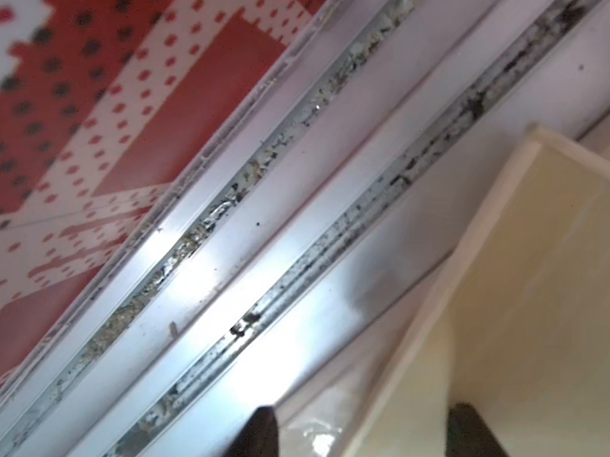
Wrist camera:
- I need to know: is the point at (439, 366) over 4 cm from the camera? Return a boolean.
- true
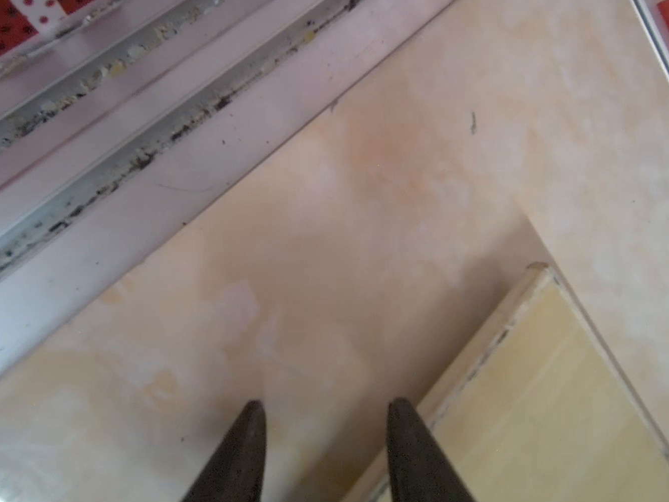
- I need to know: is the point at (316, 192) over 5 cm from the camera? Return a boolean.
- true
